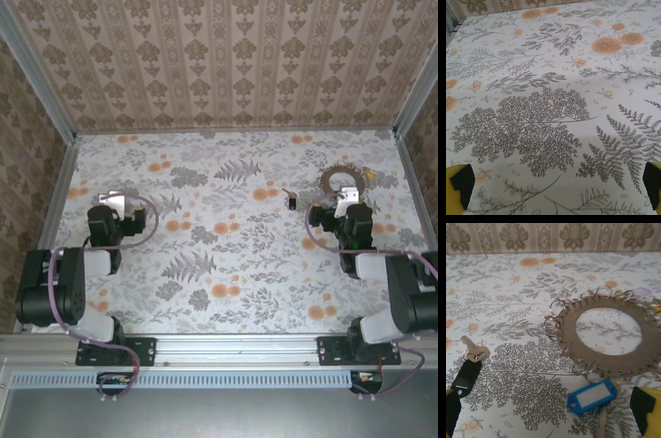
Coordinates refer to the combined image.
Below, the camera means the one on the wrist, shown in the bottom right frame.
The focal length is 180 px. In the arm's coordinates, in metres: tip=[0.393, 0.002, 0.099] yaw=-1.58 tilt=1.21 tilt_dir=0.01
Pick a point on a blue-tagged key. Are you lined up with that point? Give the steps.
Blue-tagged key: at (592, 395)
Spot straight below the gripper: (549, 436)
Gap right in the picture: about 0.043 m
Gap up in the picture: about 0.032 m
Picture right, in the arm's axes = (cos(yaw), sin(yaw)) = (cos(-1.58), sin(-1.58)) = (-0.009, -1.000)
Picture up, in the arm's axes = (-sin(yaw), cos(yaw)) = (1.000, -0.009)
Move = gap right * picture right + gap up * picture up = 0.043 * (-0.009, -1.000) + 0.032 * (1.000, -0.009) = (0.032, -0.043) m
New position = tip + move = (0.393, 0.002) + (0.032, -0.043) = (0.425, -0.041) m
Length of the move = sqrt(0.032^2 + (-0.043)^2) = 0.054 m
Lined up (within 0.02 m)? 0.054 >= 0.02, so no
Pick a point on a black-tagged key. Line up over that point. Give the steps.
Black-tagged key: at (474, 350)
Spot straight below the gripper: (549, 436)
Gap right in the picture: about -0.090 m
Gap up in the picture: about 0.096 m
Picture right, in the arm's axes = (cos(yaw), sin(yaw)) = (cos(-1.58), sin(-1.58)) = (-0.009, -1.000)
Picture up, in the arm's axes = (-sin(yaw), cos(yaw)) = (1.000, -0.009)
Move = gap right * picture right + gap up * picture up = -0.090 * (-0.009, -1.000) + 0.096 * (1.000, -0.009) = (0.097, 0.089) m
New position = tip + move = (0.393, 0.002) + (0.097, 0.089) = (0.490, 0.091) m
Length of the move = sqrt(0.097^2 + 0.089^2) = 0.132 m
Already lined up (within 0.02 m)? 0.132 >= 0.02, so no
